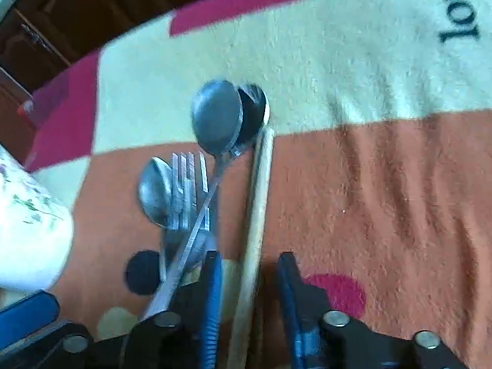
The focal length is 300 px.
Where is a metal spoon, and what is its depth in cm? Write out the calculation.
Position in the image: (153, 194)
Opposite edges: (151, 221), (158, 157)
Size in the image = sqrt((158 - 151)**2 + (221 - 157)**2) = 64 px
Actual size ~ 4.0 cm
Depth = focal length * actual size / size in the image = 300 * 4.0 / 64 = 18.8 cm
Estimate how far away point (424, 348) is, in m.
0.06
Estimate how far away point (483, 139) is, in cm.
10.7
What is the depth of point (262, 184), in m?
0.15
